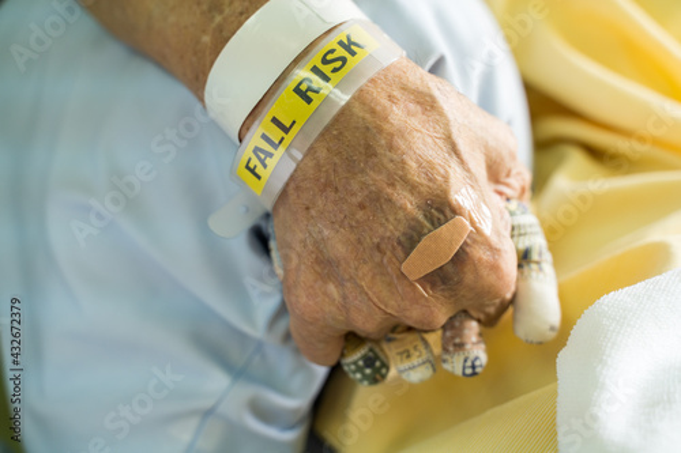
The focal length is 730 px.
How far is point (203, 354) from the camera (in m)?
0.269
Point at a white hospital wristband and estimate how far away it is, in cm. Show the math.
Pixel: (301, 119)
Endpoints: (214, 230), (372, 23)
Size in the image = √((372 − 214)² + (230 − 23)²) = 260 px
Physical size ≈ 8.0 cm
Distance from the camera = focal length × physical size ÷ size in the image = 730 × 8.0 ÷ 260 = 22.5 cm
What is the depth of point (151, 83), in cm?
26.6
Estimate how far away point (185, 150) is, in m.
0.263
